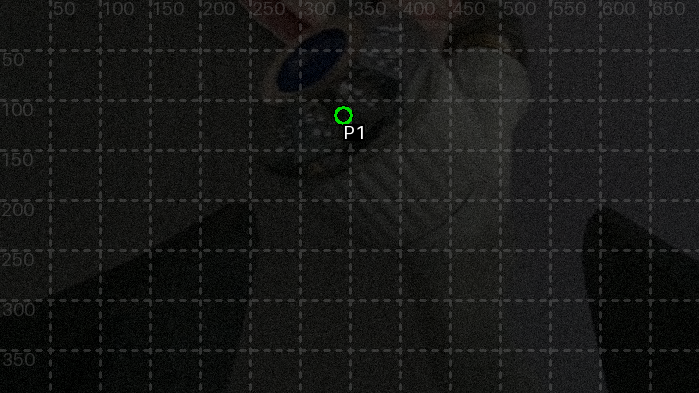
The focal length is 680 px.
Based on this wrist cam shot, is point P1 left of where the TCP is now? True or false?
true

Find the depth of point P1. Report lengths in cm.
about 11.3 centimetres

